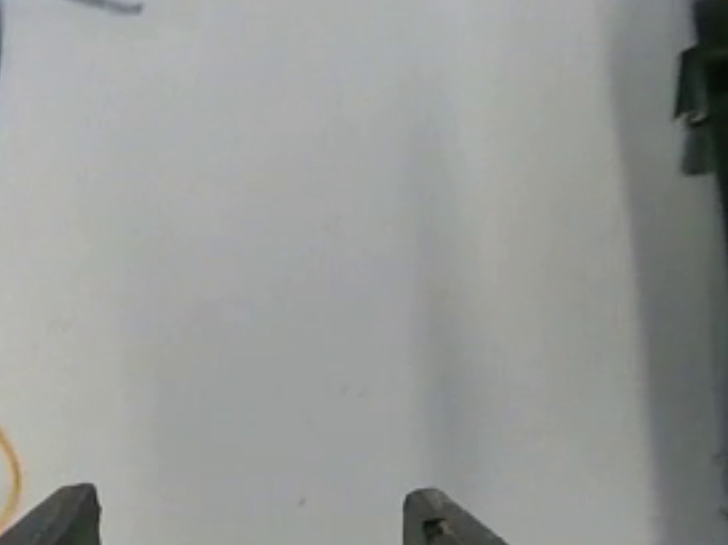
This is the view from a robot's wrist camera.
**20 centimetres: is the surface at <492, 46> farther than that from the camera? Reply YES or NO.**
YES

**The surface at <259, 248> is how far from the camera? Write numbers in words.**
thirty-three centimetres

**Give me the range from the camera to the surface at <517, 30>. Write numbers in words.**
thirty-two centimetres

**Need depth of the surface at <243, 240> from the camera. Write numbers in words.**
thirty-four centimetres

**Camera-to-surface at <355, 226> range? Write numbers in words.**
thirty-three centimetres

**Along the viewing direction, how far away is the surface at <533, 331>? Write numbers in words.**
thirty-one centimetres

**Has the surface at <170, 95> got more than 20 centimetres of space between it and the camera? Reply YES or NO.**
YES

